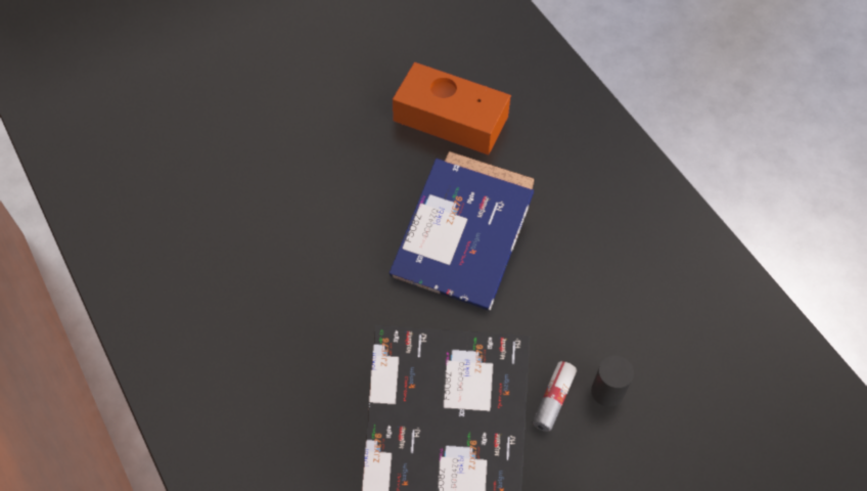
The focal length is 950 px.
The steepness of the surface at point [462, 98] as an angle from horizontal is 0 deg.
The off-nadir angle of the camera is 31 deg.
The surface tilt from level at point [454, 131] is 90 deg.
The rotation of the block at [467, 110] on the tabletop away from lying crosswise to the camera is 24 deg.
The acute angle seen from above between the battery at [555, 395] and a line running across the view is 65 deg.
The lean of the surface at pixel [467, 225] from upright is 77 deg.
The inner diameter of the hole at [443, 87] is 1.1 in.
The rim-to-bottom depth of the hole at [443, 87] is 0.3 in.
